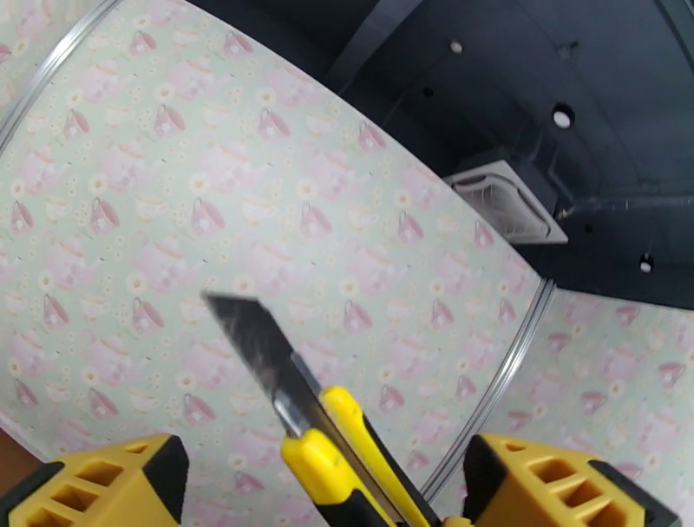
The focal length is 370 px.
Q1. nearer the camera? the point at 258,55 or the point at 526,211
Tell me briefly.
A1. The point at 258,55 is the nearer one.

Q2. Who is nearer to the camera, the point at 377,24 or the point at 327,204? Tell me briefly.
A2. I'd say the point at 327,204.

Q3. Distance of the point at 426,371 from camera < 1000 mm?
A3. Yep.

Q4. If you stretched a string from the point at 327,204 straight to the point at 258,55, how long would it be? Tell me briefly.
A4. 330 mm

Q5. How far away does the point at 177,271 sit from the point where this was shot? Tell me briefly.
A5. Around 584 mm.

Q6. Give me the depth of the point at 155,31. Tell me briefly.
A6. Depth: 530 mm.

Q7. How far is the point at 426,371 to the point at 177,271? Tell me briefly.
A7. Best guess: 529 mm.

